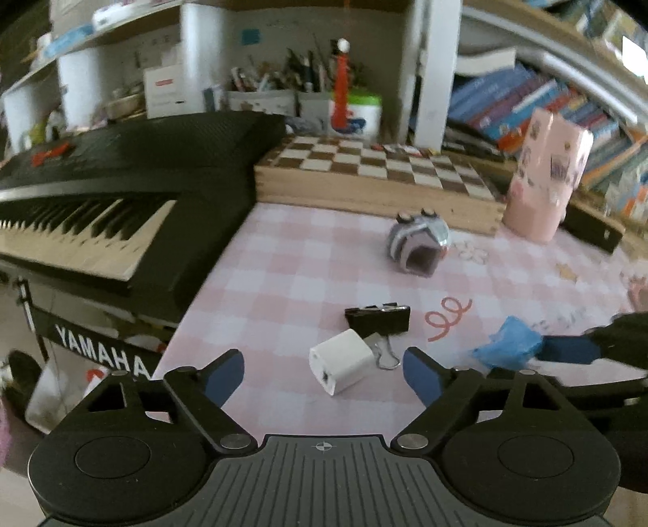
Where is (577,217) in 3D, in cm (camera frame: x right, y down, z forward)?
(37.7, -9.3, 33.0)

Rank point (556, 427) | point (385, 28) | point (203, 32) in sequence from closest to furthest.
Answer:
point (556, 427) → point (203, 32) → point (385, 28)

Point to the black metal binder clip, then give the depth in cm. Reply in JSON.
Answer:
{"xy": [378, 318], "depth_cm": 20.0}

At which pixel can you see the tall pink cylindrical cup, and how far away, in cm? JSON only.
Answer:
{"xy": [545, 174], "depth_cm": 26.9}

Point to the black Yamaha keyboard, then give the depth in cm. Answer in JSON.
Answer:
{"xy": [122, 195], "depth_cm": 31.2}

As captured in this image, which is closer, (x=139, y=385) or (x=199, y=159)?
(x=139, y=385)

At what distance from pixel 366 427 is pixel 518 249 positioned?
275 mm

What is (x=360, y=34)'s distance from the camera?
0.492 metres

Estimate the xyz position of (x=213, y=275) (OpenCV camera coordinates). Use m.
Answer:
(-0.096, -0.003, 0.246)

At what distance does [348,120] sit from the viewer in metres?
0.439

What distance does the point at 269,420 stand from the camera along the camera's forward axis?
16.0cm

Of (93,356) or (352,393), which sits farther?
(93,356)

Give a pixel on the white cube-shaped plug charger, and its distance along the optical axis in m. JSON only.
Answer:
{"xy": [341, 366], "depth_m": 0.163}

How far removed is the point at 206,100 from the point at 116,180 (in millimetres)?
275

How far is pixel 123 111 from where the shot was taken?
0.521 metres

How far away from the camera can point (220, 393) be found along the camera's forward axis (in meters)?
0.108

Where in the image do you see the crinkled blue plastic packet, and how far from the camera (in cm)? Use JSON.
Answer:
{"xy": [511, 343], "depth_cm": 16.3}

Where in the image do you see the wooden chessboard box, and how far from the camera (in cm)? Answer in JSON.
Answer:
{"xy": [377, 178], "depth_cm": 29.9}

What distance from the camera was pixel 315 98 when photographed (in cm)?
50.9

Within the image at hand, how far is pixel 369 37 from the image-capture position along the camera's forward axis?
1.612ft

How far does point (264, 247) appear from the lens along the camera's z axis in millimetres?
278

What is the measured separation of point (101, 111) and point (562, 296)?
98.7 centimetres

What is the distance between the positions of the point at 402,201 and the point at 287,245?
0.430ft
